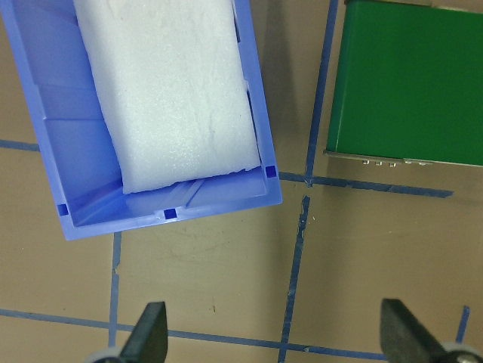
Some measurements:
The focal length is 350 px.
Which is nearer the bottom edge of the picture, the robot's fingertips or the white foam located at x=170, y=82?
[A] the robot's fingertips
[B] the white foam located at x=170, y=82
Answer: A
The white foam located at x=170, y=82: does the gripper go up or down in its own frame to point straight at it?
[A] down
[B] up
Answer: B
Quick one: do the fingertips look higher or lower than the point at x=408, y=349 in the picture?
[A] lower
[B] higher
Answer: B
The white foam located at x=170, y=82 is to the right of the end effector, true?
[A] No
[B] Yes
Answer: A
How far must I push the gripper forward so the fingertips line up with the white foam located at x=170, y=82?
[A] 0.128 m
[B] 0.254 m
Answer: B
